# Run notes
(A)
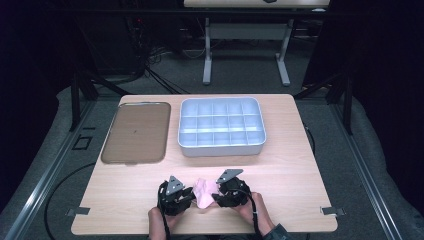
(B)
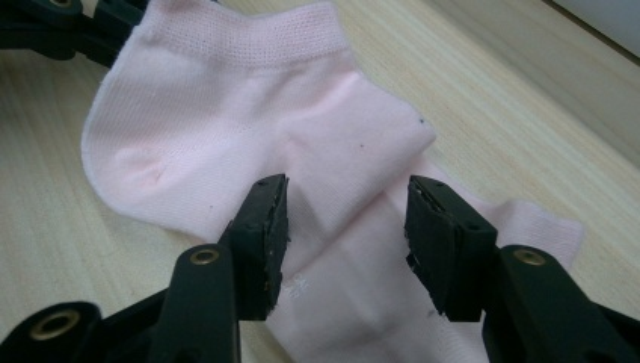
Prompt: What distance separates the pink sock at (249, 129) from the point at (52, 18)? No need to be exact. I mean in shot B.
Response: 62 mm

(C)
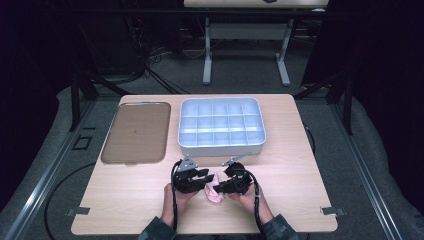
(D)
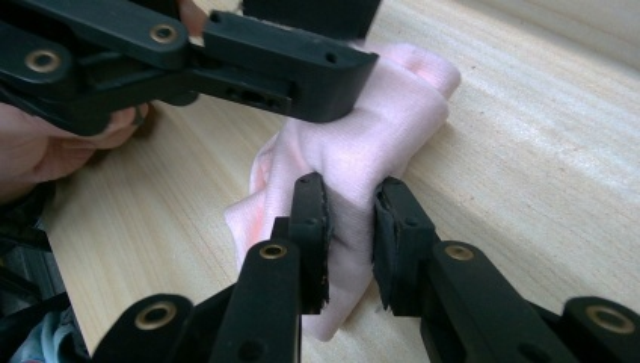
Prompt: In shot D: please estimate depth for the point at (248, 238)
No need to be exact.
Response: 106 mm

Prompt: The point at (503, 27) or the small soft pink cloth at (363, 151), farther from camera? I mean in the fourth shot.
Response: the point at (503, 27)

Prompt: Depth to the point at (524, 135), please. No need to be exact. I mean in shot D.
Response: 105 mm

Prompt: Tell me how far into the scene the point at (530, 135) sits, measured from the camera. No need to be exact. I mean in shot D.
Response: 104 mm

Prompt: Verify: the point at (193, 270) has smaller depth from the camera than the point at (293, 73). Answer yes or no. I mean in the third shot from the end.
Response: yes

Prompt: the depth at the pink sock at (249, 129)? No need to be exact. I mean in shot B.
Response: 102 mm

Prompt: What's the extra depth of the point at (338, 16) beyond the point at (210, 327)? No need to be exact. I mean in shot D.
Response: 29 mm

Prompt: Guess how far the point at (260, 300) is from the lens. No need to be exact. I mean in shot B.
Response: 68 mm

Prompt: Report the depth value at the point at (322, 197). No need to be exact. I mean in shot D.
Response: 82 mm

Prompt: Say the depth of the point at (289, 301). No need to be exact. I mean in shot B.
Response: 95 mm

